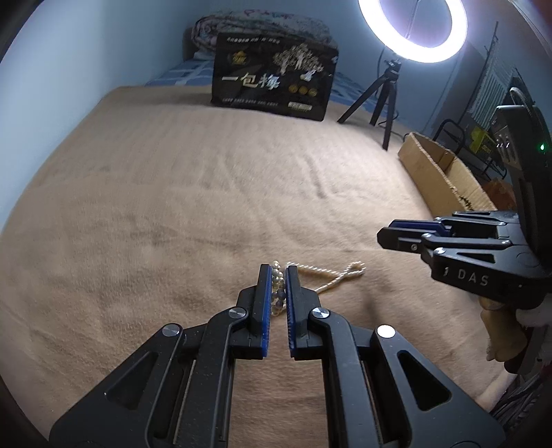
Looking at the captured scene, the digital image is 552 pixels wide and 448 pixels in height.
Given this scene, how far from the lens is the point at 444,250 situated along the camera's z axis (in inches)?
3.88

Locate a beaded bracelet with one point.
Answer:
(278, 289)

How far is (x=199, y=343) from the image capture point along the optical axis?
6.5cm

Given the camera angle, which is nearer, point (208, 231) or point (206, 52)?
point (208, 231)

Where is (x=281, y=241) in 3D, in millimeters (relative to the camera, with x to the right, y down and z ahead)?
(4, 22, 192)

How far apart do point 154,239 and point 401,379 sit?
19.2 cm

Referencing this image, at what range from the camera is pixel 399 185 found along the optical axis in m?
0.305

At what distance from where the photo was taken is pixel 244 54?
0.310m

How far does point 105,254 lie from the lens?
141 millimetres

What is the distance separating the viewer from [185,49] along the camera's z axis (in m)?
0.747

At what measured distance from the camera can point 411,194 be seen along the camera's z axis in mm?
296

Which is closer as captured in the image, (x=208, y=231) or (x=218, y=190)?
(x=208, y=231)

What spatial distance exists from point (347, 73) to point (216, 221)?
177.9cm

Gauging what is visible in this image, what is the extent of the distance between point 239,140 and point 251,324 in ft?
0.881

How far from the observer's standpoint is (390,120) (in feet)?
1.232

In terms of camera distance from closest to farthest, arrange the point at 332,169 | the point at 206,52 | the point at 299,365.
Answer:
the point at 299,365 < the point at 332,169 < the point at 206,52

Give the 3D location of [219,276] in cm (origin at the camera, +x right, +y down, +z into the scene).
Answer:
(-4.5, 4.7, 15.9)

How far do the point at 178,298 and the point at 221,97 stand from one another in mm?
369
